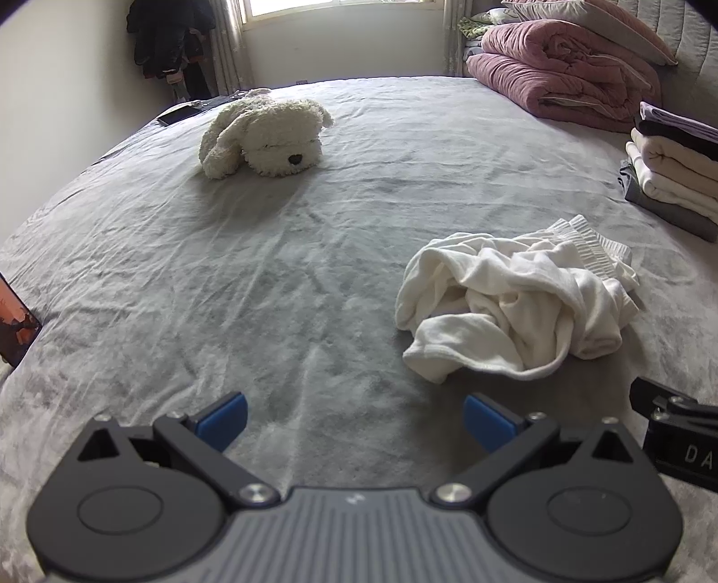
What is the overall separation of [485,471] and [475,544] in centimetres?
2.5

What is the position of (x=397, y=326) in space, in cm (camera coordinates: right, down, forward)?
(2.8, 2.5, 24.4)

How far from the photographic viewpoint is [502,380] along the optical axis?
0.205 meters

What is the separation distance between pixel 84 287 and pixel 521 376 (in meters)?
0.470

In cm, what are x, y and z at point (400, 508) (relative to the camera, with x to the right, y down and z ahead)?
(0.8, 4.1, 5.4)

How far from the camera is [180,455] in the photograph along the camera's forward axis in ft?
0.226

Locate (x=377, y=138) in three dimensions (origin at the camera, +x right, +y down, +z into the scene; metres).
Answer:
(0.035, -0.282, 0.574)

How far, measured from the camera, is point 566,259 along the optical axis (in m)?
0.236

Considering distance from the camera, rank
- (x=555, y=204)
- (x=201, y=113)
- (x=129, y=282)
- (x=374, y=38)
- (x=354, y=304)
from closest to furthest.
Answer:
(x=354, y=304) → (x=129, y=282) → (x=555, y=204) → (x=201, y=113) → (x=374, y=38)

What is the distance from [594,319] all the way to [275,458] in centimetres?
22.5

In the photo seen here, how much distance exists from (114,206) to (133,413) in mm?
511

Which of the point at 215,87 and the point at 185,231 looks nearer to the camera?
the point at 185,231

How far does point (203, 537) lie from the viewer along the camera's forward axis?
0.136 ft

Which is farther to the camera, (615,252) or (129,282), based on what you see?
(129,282)

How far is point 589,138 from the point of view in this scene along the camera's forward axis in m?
0.608

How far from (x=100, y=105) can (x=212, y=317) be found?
2.200 metres

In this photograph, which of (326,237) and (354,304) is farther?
(326,237)

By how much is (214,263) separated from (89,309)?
0.165m

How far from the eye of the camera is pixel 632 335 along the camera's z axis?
213mm

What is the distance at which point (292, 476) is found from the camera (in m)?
0.169

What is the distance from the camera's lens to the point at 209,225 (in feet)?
1.273

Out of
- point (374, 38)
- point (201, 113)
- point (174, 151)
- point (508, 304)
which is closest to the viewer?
point (508, 304)

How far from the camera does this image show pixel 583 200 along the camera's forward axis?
37.9 cm
